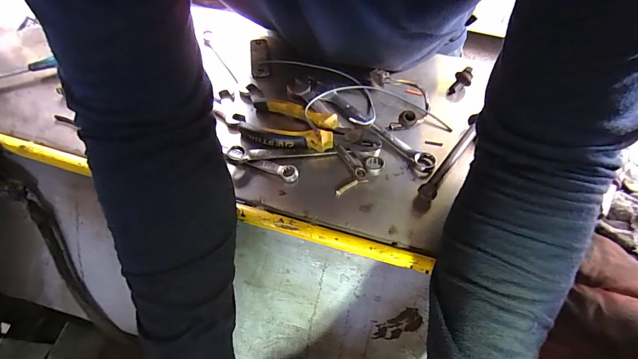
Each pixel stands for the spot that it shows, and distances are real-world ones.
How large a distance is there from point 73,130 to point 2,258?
0.231 meters

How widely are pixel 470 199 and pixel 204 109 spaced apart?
0.796 ft

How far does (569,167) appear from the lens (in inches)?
9.39

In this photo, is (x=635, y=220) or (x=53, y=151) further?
(x=53, y=151)

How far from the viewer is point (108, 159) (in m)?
0.256

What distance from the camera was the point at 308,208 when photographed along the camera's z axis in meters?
0.335

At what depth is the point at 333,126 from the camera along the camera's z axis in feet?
1.178

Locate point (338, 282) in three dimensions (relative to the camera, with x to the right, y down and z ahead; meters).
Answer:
(0.021, 0.111, 0.355)

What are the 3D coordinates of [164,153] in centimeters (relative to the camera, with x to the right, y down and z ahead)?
(-12.3, -2.0, 26.0)

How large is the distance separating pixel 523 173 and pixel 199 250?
26.4 cm

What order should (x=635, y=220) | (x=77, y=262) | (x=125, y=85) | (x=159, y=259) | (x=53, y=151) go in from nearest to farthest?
(x=125, y=85)
(x=159, y=259)
(x=635, y=220)
(x=53, y=151)
(x=77, y=262)

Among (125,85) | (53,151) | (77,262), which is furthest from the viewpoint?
(77,262)

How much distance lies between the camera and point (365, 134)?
13.93 inches

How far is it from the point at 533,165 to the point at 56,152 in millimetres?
459

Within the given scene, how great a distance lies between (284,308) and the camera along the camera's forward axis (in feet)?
1.226

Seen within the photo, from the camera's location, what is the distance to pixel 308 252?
1.150 feet

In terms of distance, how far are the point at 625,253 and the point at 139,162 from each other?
42.5 cm

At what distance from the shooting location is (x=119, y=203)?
259mm

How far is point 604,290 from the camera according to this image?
27.5cm

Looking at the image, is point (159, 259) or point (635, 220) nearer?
point (159, 259)

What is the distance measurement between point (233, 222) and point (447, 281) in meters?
0.190

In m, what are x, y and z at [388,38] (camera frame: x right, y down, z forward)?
(0.072, -0.146, 0.339)

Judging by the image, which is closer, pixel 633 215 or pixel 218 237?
pixel 218 237
